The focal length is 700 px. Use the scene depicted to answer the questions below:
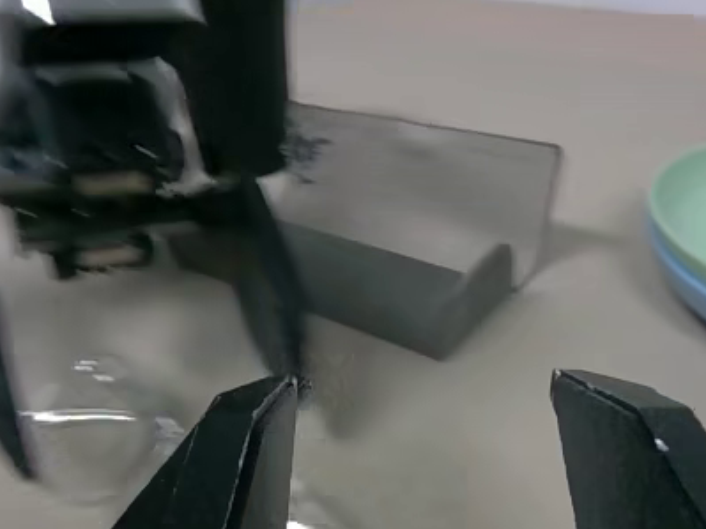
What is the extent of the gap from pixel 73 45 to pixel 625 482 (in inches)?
5.82

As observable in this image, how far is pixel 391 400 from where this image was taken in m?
0.229

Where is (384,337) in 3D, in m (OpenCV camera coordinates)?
(0.011, 0.026, 0.251)

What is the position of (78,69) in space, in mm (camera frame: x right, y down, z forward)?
(-69, -48, 179)

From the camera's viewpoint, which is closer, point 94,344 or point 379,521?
point 379,521

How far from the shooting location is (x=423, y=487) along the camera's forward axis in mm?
197

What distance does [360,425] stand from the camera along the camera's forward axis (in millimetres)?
220

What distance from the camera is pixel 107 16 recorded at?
0.153 meters

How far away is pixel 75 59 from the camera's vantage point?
0.172m

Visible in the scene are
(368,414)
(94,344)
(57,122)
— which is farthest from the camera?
(94,344)

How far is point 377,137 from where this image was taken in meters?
0.325

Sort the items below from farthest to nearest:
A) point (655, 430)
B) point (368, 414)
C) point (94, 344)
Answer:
point (94, 344)
point (368, 414)
point (655, 430)

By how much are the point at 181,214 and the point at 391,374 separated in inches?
3.45

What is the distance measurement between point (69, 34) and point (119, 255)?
80mm

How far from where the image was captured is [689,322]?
256 millimetres

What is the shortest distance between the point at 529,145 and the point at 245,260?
0.128 m

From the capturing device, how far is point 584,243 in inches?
12.09

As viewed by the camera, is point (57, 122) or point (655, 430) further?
point (57, 122)

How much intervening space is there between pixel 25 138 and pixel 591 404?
17.1 centimetres

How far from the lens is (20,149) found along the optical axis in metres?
0.197

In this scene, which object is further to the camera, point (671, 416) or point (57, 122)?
point (57, 122)

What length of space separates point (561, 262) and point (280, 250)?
134 mm

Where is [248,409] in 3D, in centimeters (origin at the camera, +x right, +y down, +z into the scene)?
(-1.2, 1.7, 8.0)
